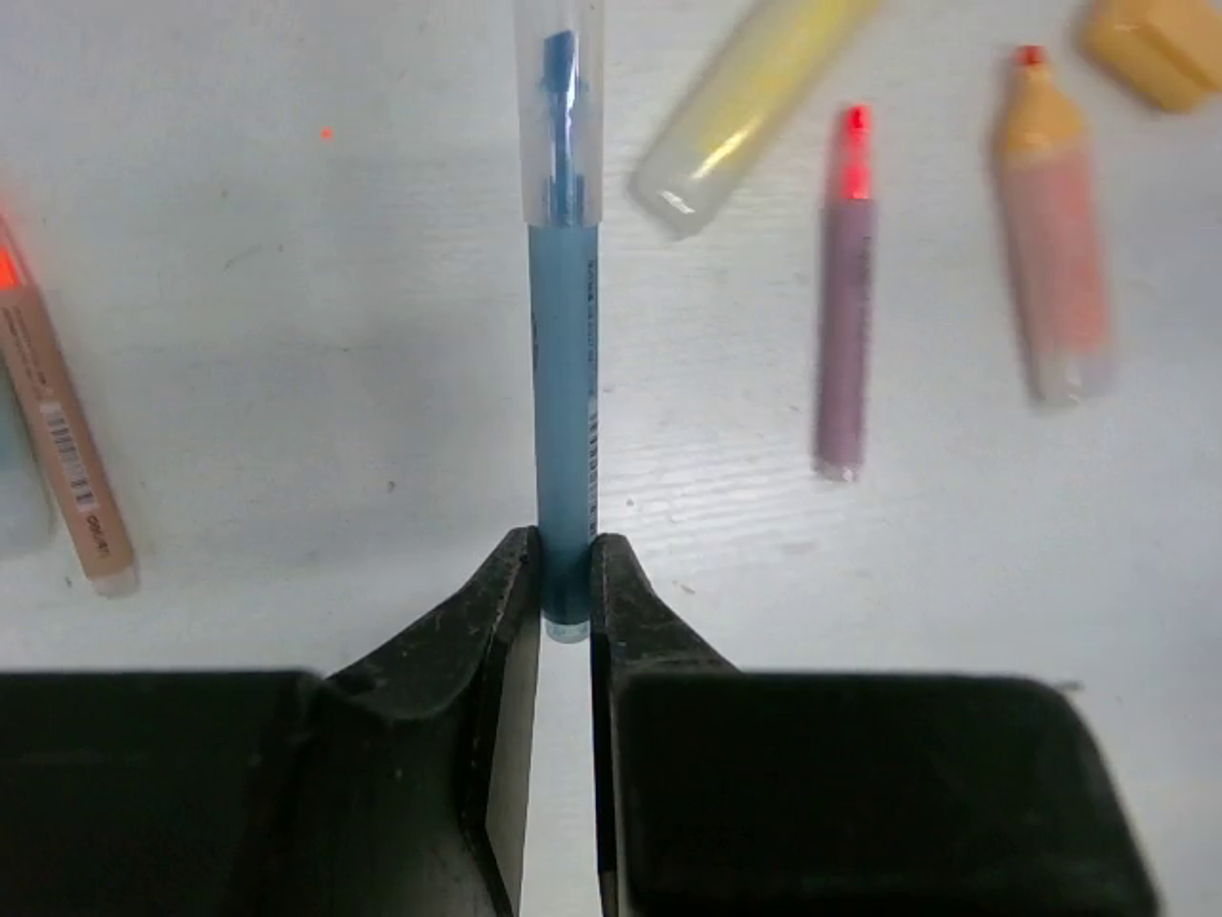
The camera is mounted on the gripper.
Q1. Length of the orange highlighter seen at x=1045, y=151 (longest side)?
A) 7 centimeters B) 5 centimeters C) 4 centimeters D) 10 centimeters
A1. D

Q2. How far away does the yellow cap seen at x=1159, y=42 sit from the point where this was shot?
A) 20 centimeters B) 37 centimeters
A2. A

